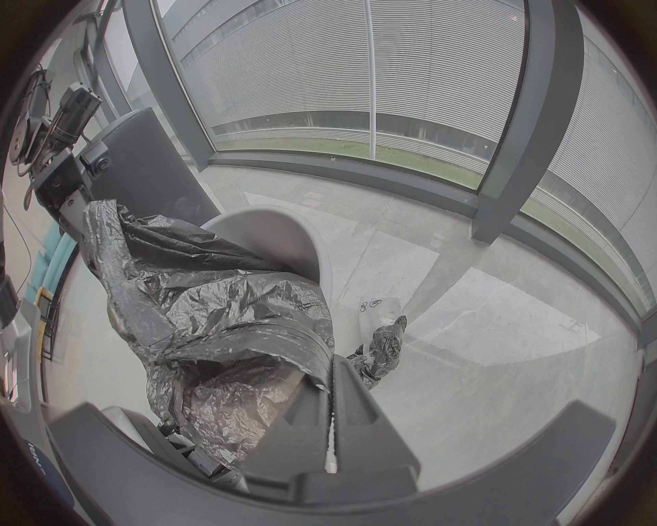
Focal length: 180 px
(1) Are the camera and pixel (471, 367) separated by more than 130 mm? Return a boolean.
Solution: true
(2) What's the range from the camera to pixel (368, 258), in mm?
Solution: about 428 mm
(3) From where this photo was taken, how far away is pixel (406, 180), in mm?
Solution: about 504 mm
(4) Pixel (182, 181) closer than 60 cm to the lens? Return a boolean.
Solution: true
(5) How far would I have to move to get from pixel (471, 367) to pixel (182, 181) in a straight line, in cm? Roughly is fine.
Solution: about 74 cm
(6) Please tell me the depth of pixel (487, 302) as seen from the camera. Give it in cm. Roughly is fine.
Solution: about 32 cm
